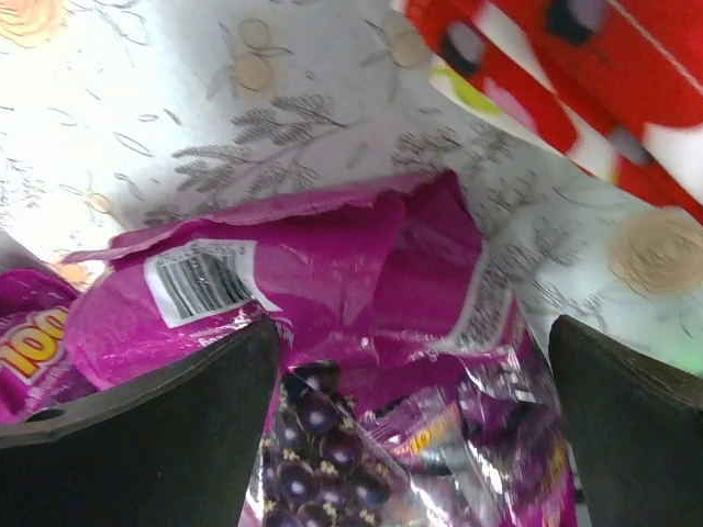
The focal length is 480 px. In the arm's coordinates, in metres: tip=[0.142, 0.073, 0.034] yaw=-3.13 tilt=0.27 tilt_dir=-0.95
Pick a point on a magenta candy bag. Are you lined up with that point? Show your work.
Magenta candy bag: at (385, 276)
Going straight down, the gripper lands at: (412, 327)
Error right in the image ≈ -0.006 m
Error up in the image ≈ 0.024 m
Image right, in the arm's axes = (cos(yaw), sin(yaw)) = (cos(-3.13), sin(-3.13)) = (-1.000, -0.012)
Image up, in the arm's axes = (-sin(yaw), cos(yaw)) = (0.012, -1.000)
Move = error right × image right + error up × image up = -0.006 × (-1.000, -0.012) + 0.024 × (0.012, -1.000) = (0.006, -0.024) m
New position = tip + move = (0.142, 0.073) + (0.006, -0.024) = (0.148, 0.049) m
Length of the move = √(0.006² + (-0.024)²) = 0.025 m
Lined up (within 0.02 m)? 0.025 ≥ 0.02, so no
